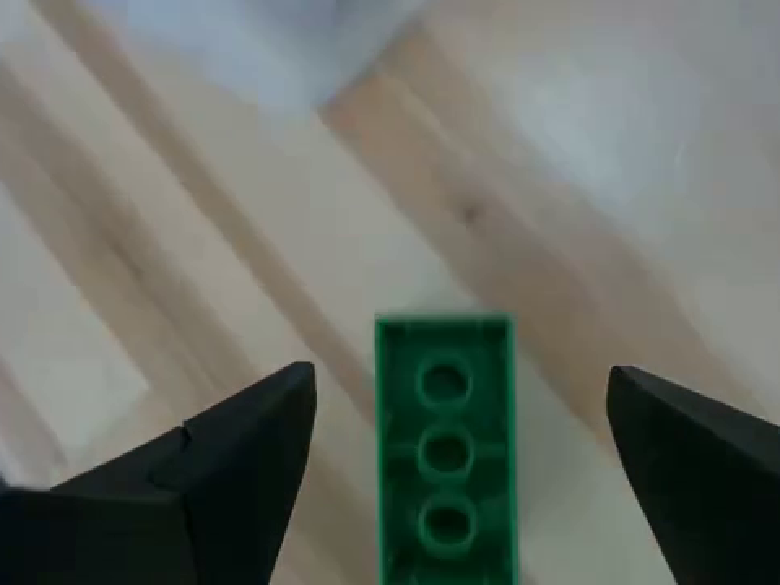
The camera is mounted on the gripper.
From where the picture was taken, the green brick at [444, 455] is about 5 inches away.
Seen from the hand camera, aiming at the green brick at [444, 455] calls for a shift down.
